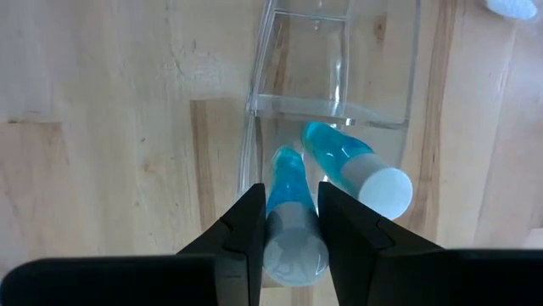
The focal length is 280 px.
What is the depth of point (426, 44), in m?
0.183
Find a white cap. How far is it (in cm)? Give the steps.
Pixel: (294, 249)
Opposite edges: (295, 202), (295, 286)
Size in the image = 286 - 202 = 84 px
Actual size ≈ 2.7 cm
Depth = focal length · actual size / size in the image = 280 · 2.7 / 84 = 9.0 cm
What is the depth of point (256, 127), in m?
0.192
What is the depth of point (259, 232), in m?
0.077
